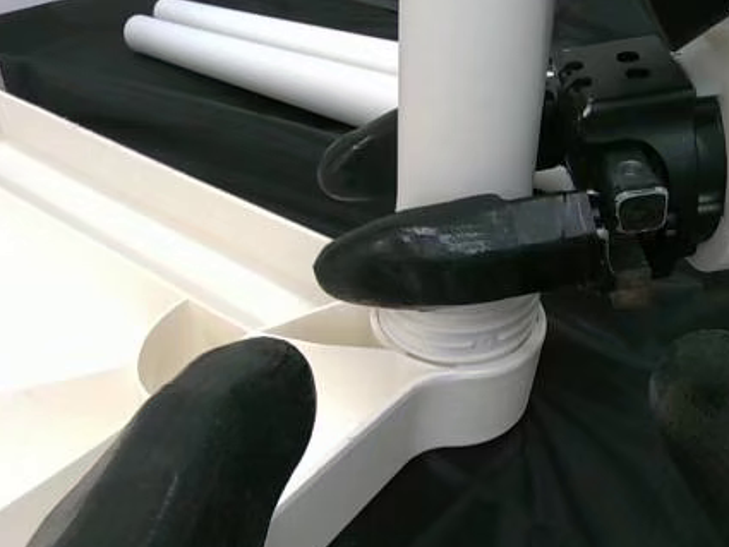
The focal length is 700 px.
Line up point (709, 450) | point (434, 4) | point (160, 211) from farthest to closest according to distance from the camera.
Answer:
point (160, 211)
point (434, 4)
point (709, 450)

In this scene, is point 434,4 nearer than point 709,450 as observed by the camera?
No

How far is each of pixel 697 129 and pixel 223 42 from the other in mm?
352

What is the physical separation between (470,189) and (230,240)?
0.129 metres

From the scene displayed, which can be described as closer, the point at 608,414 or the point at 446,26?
the point at 446,26

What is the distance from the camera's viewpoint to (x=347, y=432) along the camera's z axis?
0.608 feet

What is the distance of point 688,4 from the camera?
141 mm

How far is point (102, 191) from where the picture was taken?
333 mm

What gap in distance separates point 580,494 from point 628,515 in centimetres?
1.4

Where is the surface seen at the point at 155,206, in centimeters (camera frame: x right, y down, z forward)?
(-8.7, -2.7, 30.4)

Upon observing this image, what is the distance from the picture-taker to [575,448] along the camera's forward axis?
21.0cm

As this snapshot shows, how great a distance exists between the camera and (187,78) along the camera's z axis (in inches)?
18.97

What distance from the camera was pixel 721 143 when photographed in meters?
0.158

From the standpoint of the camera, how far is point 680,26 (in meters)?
0.144

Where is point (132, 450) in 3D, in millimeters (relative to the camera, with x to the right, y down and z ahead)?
(-22, 17, 68)

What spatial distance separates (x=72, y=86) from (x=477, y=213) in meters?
0.394

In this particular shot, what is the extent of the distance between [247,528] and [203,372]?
0.020 metres

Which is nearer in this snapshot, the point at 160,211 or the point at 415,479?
the point at 415,479

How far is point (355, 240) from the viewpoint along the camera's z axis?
0.168m

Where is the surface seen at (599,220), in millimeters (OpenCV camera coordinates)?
(54, -12, 159)

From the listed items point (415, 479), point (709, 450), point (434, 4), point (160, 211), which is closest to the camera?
point (709, 450)

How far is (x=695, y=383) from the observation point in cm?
8.5

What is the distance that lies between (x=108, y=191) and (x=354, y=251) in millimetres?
200
